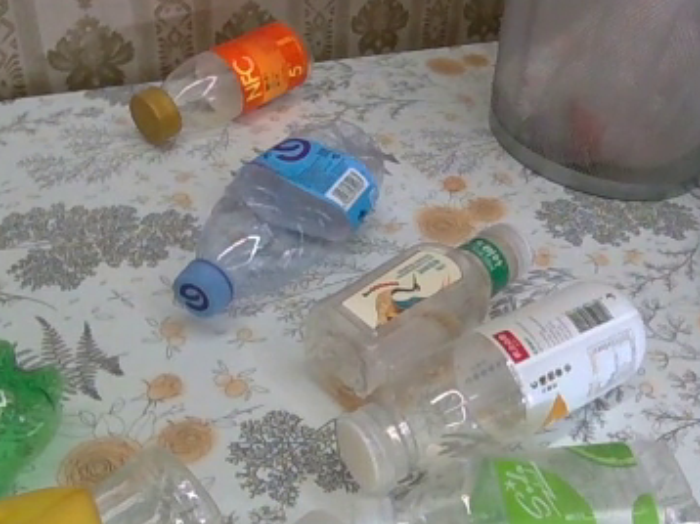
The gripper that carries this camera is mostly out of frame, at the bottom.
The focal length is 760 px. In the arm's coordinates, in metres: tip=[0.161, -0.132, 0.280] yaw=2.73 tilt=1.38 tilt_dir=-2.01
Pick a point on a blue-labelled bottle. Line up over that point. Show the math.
Blue-labelled bottle: at (296, 200)
Spot straight below the gripper: below the picture
Offset right in the picture ≈ -0.084 m
Offset up in the picture ≈ 0.370 m
Picture right, in the arm's axes = (cos(yaw), sin(yaw)) = (cos(2.73), sin(2.73)) = (-0.916, 0.400)
Picture up, in the arm's axes = (-sin(yaw), cos(yaw)) = (-0.400, -0.916)
Move = offset right × picture right + offset up × picture up = -0.084 × (-0.916, 0.400) + 0.370 × (-0.400, -0.916) = (-0.071, -0.373) m
New position = tip + move = (0.161, -0.132) + (-0.071, -0.373) = (0.090, -0.505) m
Length of the move = √((-0.071)² + (-0.373)²) = 0.380 m
Lined up to begin with (within 0.02 m)? 0.380 ≥ 0.02, so no
